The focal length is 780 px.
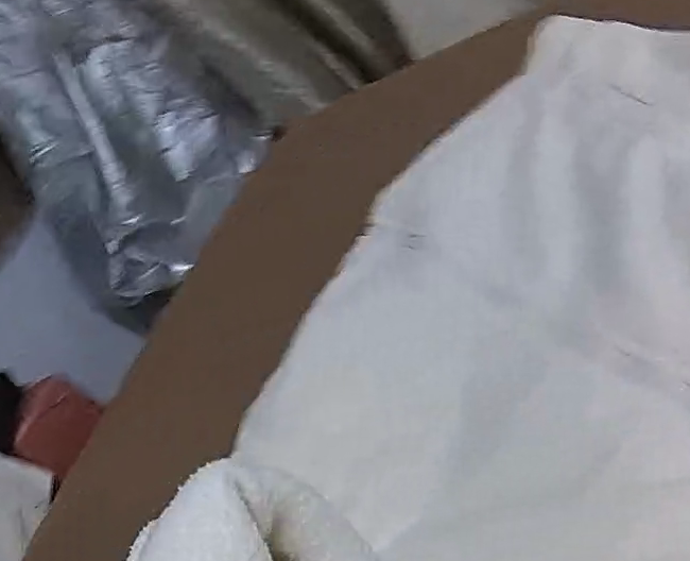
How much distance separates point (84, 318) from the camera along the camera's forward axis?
4.454 feet

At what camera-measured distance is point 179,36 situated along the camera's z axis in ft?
4.69

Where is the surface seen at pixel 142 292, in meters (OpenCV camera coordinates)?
(-0.336, 0.017, 1.305)

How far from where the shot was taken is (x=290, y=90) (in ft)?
4.76

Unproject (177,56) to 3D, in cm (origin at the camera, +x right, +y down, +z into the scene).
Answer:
(-29.2, -42.5, 143.1)

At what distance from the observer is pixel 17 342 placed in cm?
127.8

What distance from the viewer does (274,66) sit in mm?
1445

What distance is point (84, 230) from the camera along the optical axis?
1.31m

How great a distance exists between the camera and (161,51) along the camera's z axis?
1.42 meters

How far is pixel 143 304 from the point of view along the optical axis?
134.4cm

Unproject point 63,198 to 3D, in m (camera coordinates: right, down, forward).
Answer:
(-0.473, -0.152, 1.304)

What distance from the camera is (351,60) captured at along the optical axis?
5.063ft
